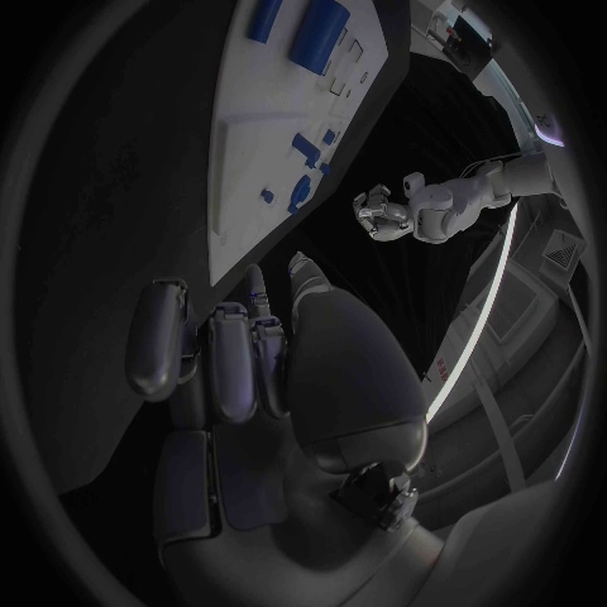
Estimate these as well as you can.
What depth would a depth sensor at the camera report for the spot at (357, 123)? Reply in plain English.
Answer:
The distance from the camera to the spot at (357, 123) is 37.7 cm.
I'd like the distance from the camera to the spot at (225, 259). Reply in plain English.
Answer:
In camera coordinates, the spot at (225, 259) has a depth of 25.8 cm.
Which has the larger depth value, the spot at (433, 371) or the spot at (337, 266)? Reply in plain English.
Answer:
Of the spot at (433, 371) and the spot at (337, 266), the camera is farther from the spot at (433, 371).
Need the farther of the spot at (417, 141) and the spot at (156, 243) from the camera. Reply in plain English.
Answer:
Of the spot at (417, 141) and the spot at (156, 243), the one sitting further away is the spot at (417, 141).
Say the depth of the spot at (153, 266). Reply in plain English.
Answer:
Seen from the camera, the spot at (153, 266) lies at a depth of 13.1 cm.
